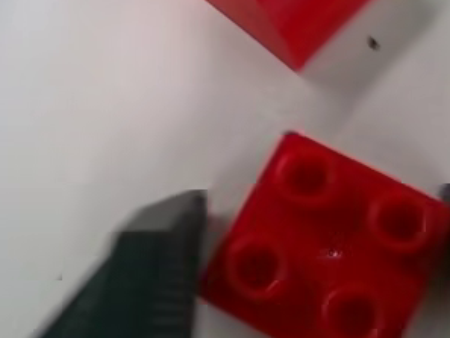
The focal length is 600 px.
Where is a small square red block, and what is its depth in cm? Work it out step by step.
Position in the image: (329, 258)
Endpoints: (241, 210), (419, 305)
Size in pixels = sqrt((419 - 241)^2 + (305 - 210)^2) = 202 px
Real size: about 3.1 cm
Depth = focal length * real size / size in pixels = 600 * 3.1 / 202 = 9.2 cm
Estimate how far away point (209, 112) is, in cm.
11.8
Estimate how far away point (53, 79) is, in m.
0.121
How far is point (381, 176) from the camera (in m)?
0.097
